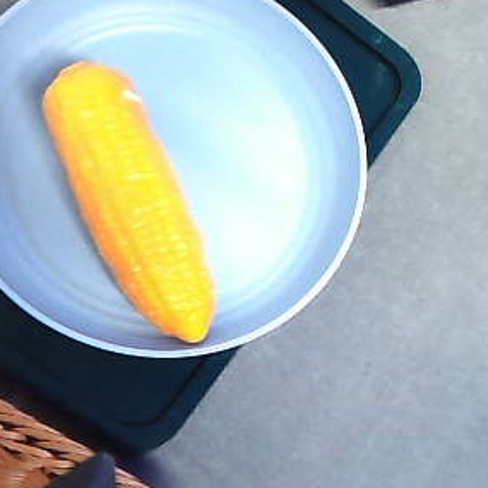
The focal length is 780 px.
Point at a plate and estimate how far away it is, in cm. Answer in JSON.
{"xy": [250, 110], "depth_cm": 42.4}
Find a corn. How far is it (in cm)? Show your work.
Location: (125, 187)
Opposite edges: (73, 66), (191, 341)
Size in the image = √((191 − 73)² + (341 − 66)²) = 299 px
Physical size ≈ 14.0 cm
Distance = focal length × physical size / size in the image = 780 × 14.0 / 299 = 36.5 cm
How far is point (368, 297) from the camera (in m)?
0.421
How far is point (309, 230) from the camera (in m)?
0.412
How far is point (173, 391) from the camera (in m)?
0.385
